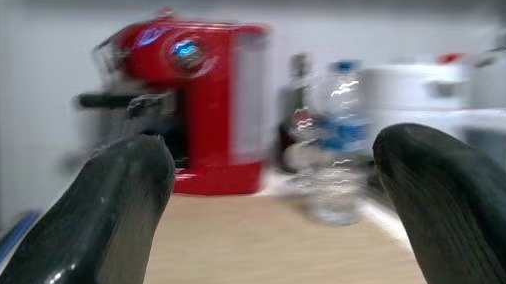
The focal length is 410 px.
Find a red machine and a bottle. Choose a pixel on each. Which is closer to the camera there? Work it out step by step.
Red machine: at (210, 61), depth: about 62.6 cm
Bottle: at (343, 121), depth: about 49.5 cm
Comparison: 49.5 < 62.6
Answer: bottle
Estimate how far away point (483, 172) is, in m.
0.068
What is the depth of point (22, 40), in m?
0.802
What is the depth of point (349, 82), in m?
0.508
